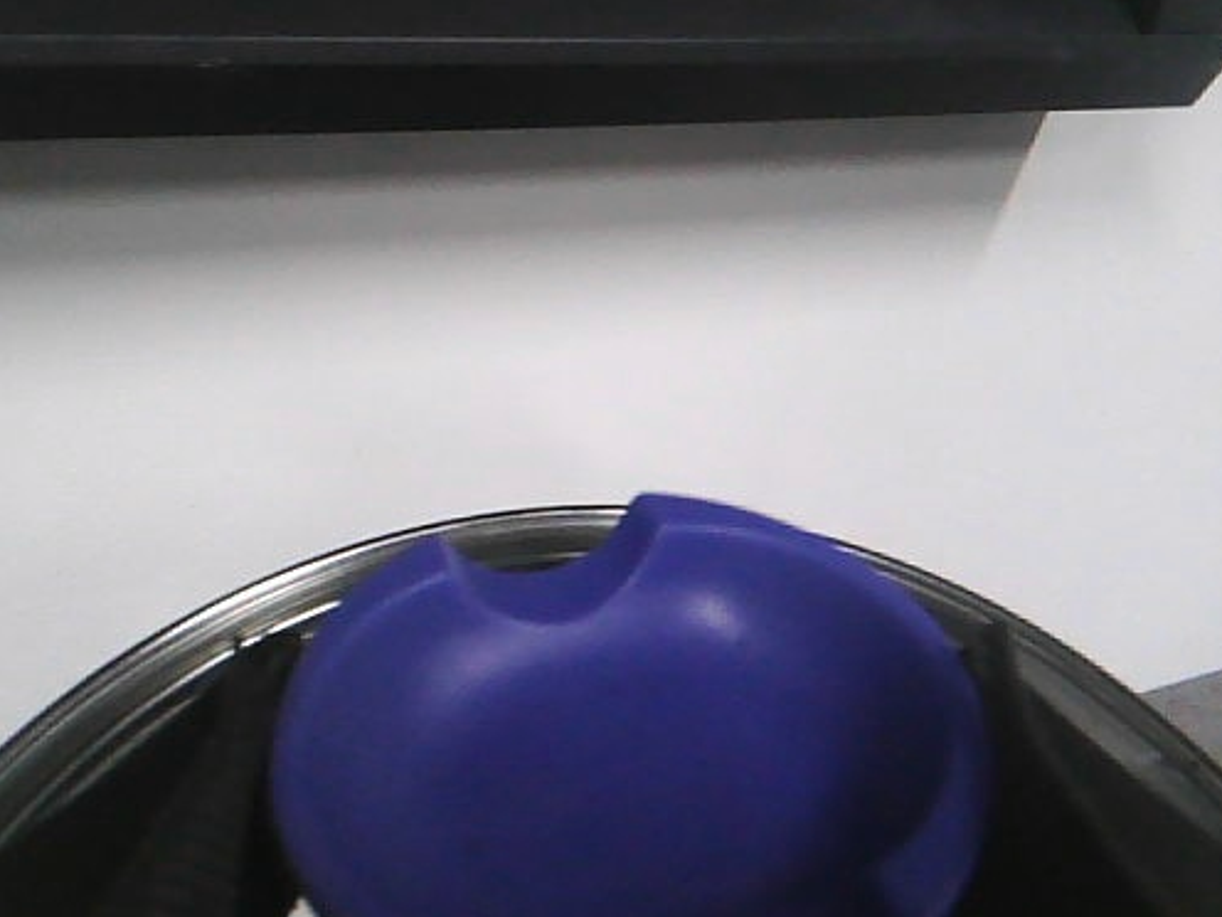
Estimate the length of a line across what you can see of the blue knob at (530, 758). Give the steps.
Real span ≈ 5.1 cm
Endpoints: (274, 758), (986, 758)
Span in pixels = 986 - 274 = 712 px
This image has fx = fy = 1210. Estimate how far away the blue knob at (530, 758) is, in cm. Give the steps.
Depth = focal length · real span / span in pixels = 1210 · 5.1 / 712 = 8.7 cm
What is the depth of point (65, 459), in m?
0.358
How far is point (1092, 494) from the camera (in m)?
0.560
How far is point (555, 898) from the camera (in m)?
0.084
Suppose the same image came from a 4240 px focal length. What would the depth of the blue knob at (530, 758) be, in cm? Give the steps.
Depth = focal length · real span / span in pixels = 4240 · 5.1 / 712 = 30.4 cm
